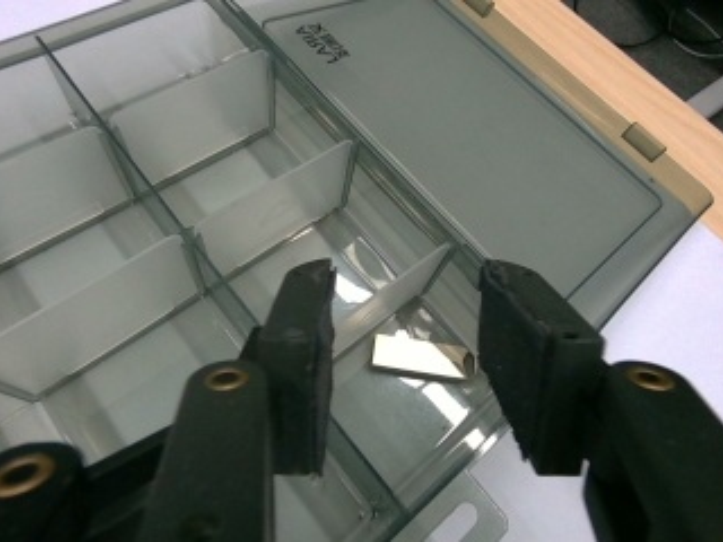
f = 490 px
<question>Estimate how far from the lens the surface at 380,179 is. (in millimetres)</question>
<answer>About 176 mm.</answer>
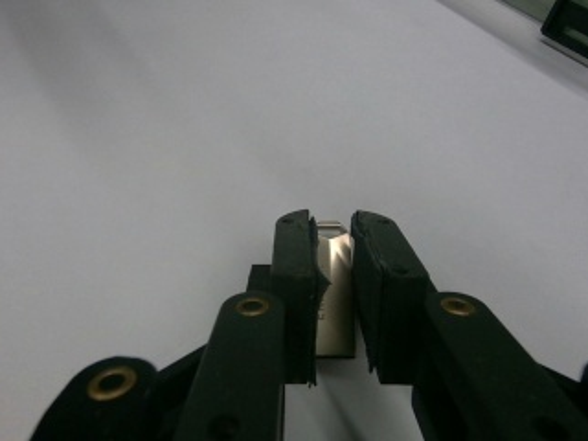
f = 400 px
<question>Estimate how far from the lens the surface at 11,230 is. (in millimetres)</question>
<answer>About 130 mm.</answer>
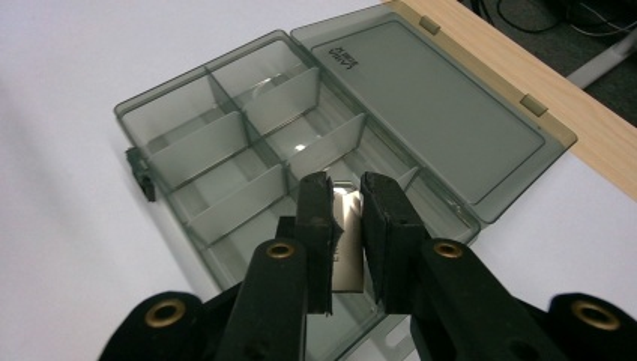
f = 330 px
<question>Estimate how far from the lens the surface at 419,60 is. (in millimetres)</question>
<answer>About 285 mm.</answer>
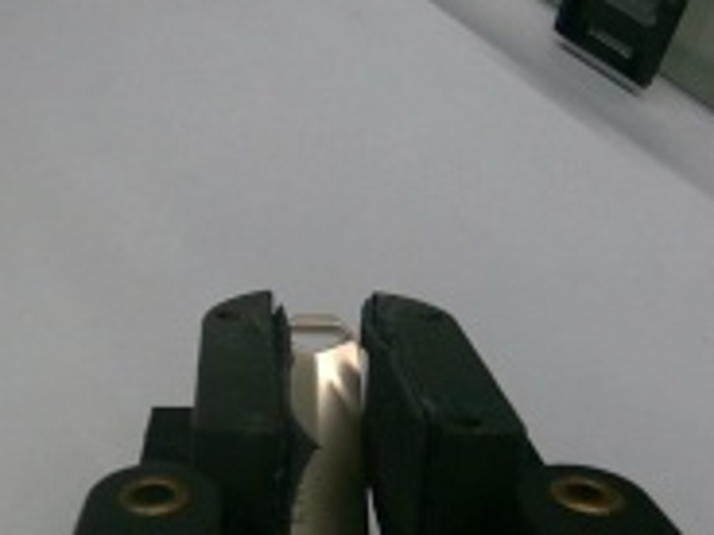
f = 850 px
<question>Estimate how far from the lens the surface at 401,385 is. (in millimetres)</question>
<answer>About 81 mm.</answer>
